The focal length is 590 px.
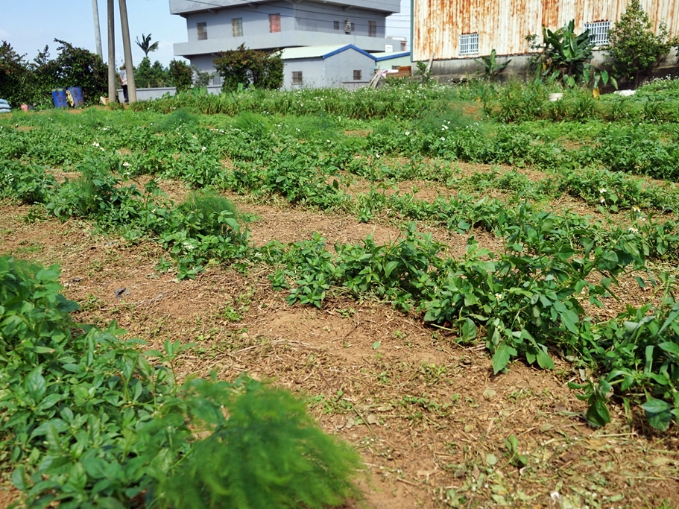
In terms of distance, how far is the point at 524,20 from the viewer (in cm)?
1887

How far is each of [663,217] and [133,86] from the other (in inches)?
773

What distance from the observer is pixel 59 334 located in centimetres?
243

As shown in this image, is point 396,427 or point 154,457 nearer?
point 154,457

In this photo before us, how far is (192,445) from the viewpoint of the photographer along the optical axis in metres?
1.67

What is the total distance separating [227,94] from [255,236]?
1159 cm

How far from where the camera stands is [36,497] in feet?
5.51

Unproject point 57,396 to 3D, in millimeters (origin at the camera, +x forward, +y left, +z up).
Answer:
(1966, 925, -464)

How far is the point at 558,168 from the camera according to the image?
20.6ft

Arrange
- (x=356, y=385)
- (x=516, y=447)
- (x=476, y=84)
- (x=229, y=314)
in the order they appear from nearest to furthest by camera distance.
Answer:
(x=516, y=447)
(x=356, y=385)
(x=229, y=314)
(x=476, y=84)

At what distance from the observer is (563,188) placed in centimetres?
543

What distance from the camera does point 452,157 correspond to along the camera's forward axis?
6745 millimetres

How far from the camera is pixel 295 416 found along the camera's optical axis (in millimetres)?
1699

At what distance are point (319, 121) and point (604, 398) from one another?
7685 mm

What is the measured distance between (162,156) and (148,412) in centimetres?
535

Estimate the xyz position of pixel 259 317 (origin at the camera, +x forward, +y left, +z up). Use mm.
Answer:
(3206, 433, -341)

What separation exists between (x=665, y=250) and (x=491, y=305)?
1.72 m

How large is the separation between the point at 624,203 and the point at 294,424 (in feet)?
14.2

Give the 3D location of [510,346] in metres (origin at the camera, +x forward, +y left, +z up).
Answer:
(2.62, -0.76, -0.41)

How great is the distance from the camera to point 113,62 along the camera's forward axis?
2157cm

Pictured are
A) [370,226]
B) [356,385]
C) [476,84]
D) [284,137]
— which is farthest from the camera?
[476,84]

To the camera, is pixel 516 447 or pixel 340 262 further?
pixel 340 262

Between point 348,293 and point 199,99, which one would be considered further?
point 199,99
